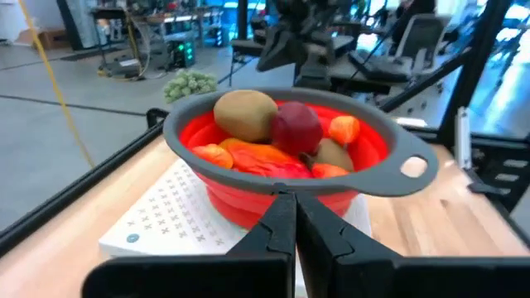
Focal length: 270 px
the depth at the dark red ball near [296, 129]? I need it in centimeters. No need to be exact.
approx. 22cm
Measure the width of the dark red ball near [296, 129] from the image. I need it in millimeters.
approx. 47mm
